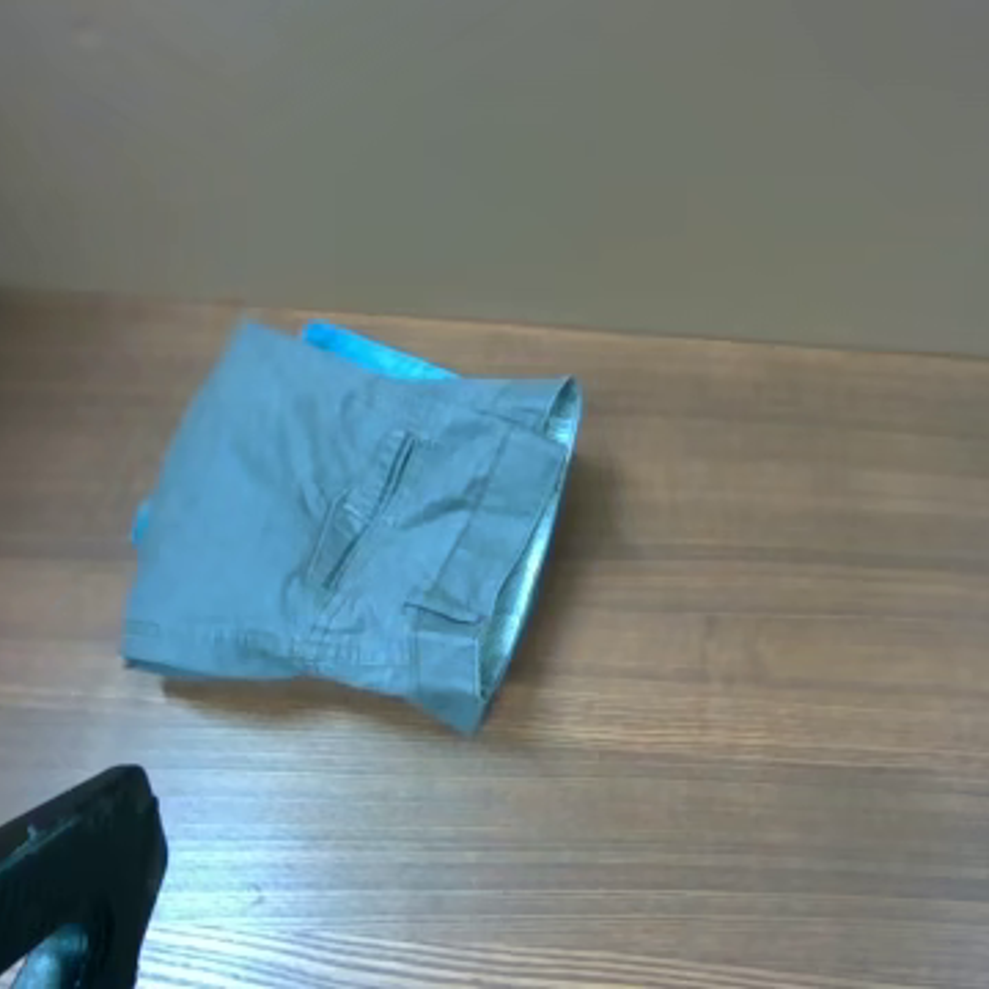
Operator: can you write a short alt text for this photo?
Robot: a folded grey garment with something bright blue under it lies on a brown wood-grain surface.
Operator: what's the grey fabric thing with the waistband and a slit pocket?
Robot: folded shorts or pants
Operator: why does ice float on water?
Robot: ice is less dense than liquid water because its molecules spread out when it freezes.
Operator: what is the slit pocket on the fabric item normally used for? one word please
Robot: storage
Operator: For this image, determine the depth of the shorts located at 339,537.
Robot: 56.3 centimeters
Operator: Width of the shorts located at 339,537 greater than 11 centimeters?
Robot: Yep
